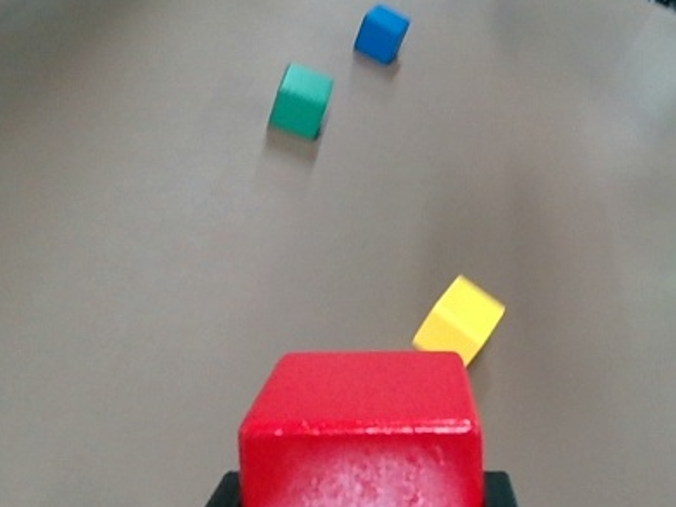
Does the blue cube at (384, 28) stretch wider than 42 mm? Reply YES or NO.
YES
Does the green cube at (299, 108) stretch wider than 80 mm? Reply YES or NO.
NO
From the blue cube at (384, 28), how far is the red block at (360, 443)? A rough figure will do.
765 mm
